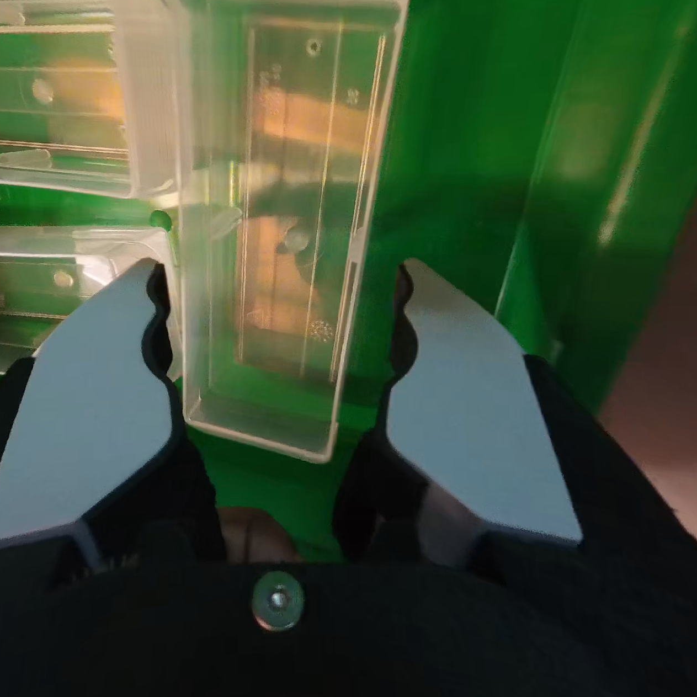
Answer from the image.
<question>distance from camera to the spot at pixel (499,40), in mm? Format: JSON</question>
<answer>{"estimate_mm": 122}</answer>
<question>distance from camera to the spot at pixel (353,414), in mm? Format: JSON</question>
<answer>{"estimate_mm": 195}</answer>
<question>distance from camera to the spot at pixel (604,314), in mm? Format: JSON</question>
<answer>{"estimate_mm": 112}</answer>
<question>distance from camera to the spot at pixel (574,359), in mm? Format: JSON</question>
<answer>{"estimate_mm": 120}</answer>
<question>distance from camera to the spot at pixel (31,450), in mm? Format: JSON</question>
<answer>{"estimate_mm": 66}</answer>
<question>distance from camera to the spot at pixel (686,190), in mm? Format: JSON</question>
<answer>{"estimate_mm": 94}</answer>
